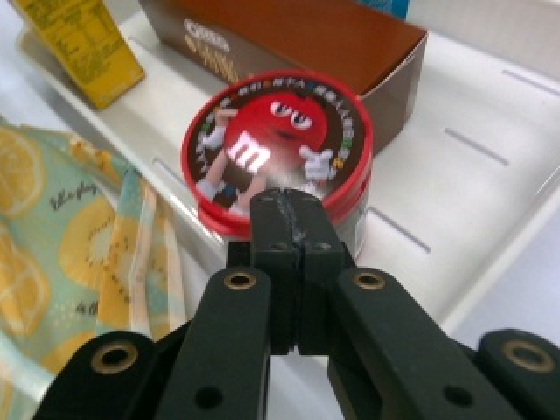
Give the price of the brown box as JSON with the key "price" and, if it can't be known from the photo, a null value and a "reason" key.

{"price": null, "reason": "The photo doesn't show what the brown box costs."}

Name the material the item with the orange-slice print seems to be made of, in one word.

Fabric

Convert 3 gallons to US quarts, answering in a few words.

12 US quarts

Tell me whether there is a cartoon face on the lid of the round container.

Yes, there is.

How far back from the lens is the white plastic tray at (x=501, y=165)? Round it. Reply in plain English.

From the lens, the white plastic tray at (x=501, y=165) is about 19 centimetres away.

